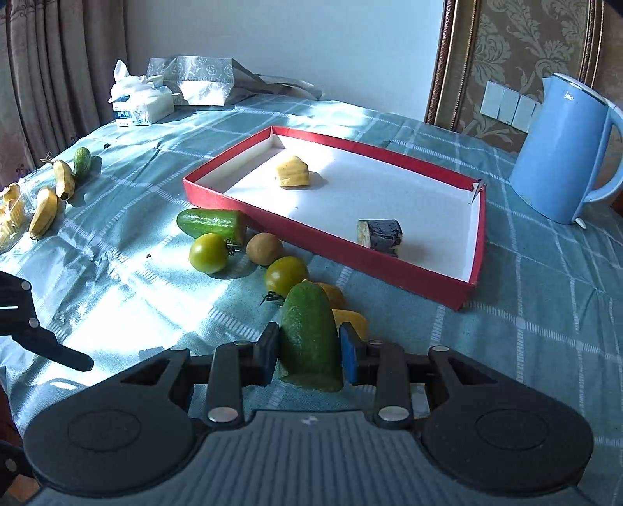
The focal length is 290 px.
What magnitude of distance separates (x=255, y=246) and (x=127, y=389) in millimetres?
196

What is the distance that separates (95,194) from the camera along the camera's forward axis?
341mm

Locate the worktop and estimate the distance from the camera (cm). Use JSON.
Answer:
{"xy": [545, 311], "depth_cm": 22.7}

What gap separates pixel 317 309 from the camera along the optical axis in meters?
0.143

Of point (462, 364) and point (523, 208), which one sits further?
point (523, 208)

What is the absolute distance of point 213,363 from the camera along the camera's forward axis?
81 millimetres

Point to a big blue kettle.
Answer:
(560, 148)

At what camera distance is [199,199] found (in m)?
0.304

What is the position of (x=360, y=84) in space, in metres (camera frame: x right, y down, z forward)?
(0.135, -0.461, 0.660)

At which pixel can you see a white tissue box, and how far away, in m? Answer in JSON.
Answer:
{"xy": [141, 105], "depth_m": 0.497}

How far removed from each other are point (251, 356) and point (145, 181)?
0.360 meters

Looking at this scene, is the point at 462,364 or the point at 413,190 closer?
the point at 462,364

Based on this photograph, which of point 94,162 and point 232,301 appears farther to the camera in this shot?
point 94,162

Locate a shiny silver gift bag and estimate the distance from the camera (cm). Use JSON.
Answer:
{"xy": [199, 78], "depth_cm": 55.3}

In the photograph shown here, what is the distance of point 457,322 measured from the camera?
22.1 cm

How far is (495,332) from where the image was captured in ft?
0.700

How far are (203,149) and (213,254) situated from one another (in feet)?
0.883

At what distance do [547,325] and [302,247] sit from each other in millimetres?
265

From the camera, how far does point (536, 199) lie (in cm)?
35.6

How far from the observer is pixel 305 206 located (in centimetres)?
31.9

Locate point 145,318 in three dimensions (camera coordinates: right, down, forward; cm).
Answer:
(-13.6, 4.9, 21.0)
